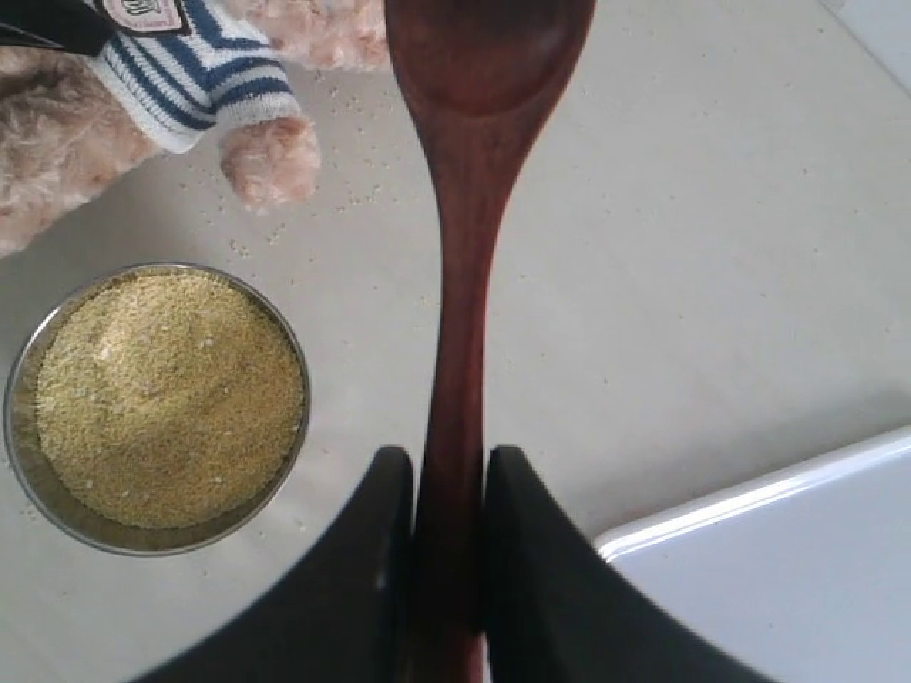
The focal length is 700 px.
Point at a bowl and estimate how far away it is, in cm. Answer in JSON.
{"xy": [106, 534], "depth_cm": 32.9}
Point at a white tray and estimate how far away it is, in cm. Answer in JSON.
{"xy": [786, 568], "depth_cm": 41.5}
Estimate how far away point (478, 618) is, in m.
0.099
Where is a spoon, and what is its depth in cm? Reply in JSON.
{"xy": [481, 67], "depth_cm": 11.4}
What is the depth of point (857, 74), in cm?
46.5
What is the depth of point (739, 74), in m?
0.456
